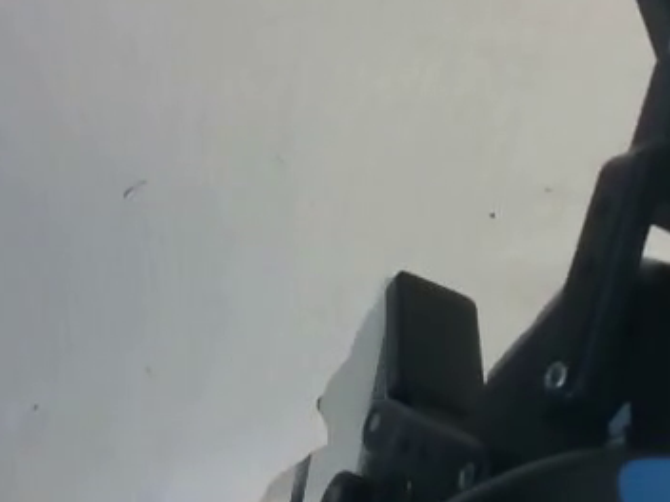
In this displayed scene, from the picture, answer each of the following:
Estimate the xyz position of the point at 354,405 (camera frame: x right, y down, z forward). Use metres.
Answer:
(0.012, 0.097, 0.722)

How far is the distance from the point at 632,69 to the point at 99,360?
0.350 meters

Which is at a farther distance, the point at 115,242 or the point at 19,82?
the point at 115,242

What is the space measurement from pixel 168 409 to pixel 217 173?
17.2 centimetres

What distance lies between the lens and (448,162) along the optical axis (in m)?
0.629

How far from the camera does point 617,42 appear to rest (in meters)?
0.593

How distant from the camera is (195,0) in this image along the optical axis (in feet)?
1.891

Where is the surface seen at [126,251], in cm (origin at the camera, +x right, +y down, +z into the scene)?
(-11.7, 0.1, 65.6)

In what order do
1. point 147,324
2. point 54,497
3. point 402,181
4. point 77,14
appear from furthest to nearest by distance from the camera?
point 54,497 → point 147,324 → point 402,181 → point 77,14

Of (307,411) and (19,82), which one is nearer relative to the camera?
(19,82)

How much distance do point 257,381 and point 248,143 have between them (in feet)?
0.538

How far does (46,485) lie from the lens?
2.473 ft

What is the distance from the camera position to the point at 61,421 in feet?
2.374

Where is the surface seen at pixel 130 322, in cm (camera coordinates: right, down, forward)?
(-12.0, 4.2, 68.3)

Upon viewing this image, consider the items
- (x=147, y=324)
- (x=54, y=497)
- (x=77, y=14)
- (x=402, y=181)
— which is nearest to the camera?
(x=77, y=14)

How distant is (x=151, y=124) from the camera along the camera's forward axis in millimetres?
613

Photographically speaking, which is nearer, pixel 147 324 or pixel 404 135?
pixel 404 135

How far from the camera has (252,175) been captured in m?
0.631

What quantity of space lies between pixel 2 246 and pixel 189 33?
16.7cm

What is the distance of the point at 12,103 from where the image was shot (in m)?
0.605

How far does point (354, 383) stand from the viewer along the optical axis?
0.712 meters

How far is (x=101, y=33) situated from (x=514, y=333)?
0.963 feet
